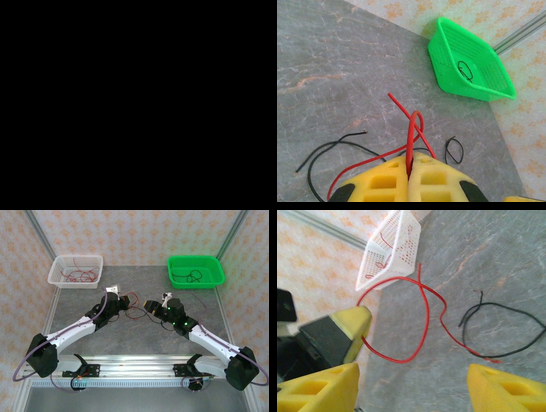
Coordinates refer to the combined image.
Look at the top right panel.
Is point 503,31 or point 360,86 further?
point 503,31

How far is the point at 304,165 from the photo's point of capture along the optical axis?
0.756ft

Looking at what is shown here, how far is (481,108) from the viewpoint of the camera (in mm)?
615

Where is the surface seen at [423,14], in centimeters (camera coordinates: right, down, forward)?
(4.5, -27.5, 52.3)

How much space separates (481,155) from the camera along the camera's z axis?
0.485m

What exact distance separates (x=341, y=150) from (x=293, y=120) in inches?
3.28

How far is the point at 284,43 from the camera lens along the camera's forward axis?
0.290 m

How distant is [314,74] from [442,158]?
323 mm

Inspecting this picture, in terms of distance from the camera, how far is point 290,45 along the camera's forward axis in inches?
11.62

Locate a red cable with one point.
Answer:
[412, 126]

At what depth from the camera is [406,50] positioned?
19.65 inches

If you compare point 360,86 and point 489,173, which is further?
point 489,173

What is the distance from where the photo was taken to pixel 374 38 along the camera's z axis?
1.435 feet

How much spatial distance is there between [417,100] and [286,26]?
310 mm

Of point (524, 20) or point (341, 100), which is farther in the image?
point (524, 20)

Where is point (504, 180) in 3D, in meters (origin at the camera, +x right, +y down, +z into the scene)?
(0.287, 0.240, 0.496)

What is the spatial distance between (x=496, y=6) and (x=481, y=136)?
1.417 ft

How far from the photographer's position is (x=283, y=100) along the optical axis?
25.1 cm
